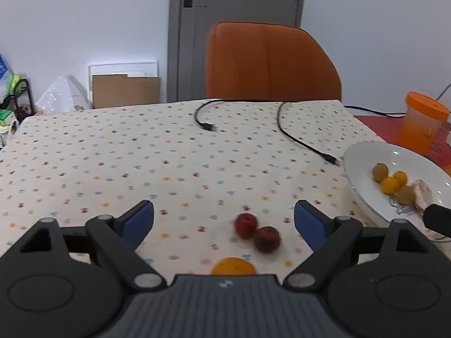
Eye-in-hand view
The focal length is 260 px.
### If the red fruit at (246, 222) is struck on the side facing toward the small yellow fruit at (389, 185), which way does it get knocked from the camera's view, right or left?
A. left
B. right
A. left

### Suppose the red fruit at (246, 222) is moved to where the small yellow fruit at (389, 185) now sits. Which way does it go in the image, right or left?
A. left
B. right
B. right

